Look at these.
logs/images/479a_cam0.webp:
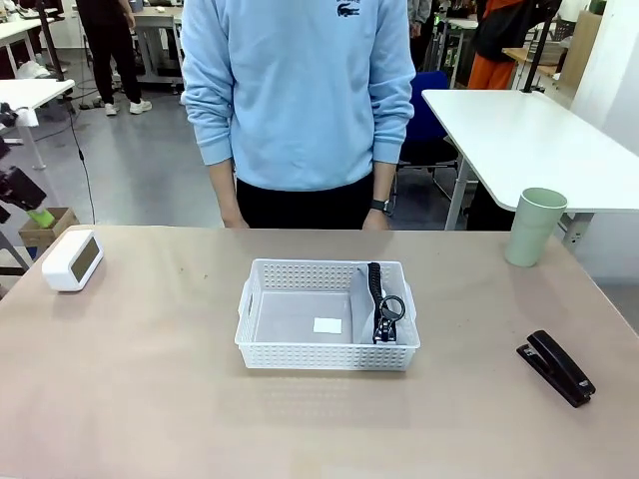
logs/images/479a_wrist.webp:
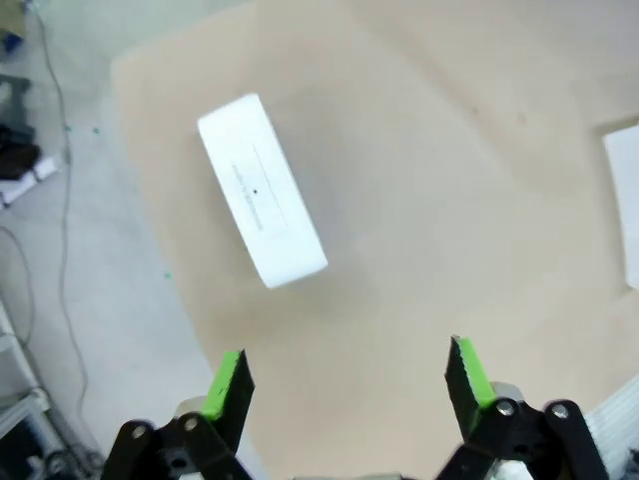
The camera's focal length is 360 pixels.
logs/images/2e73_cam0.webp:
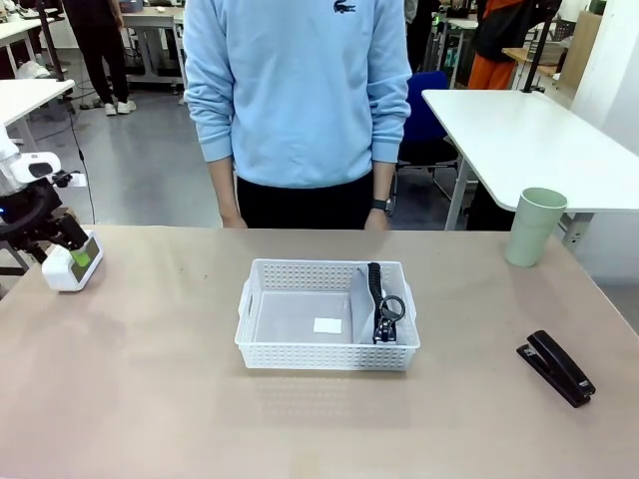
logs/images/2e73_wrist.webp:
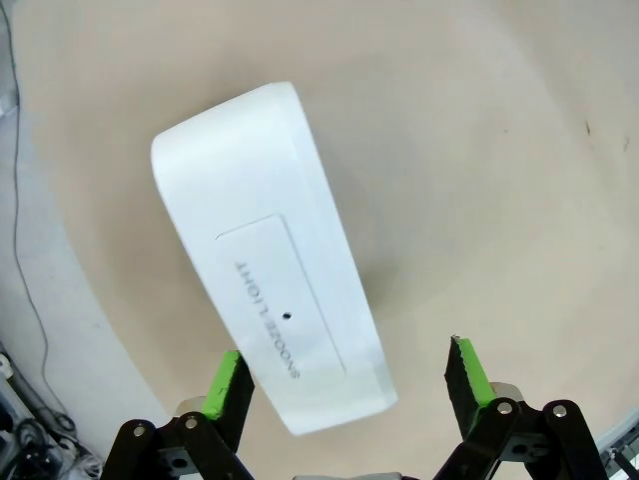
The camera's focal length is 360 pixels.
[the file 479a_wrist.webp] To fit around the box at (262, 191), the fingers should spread 0.05 m.
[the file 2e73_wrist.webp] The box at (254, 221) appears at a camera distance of 0.10 m.
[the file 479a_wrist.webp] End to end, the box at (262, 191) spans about 0.13 m.
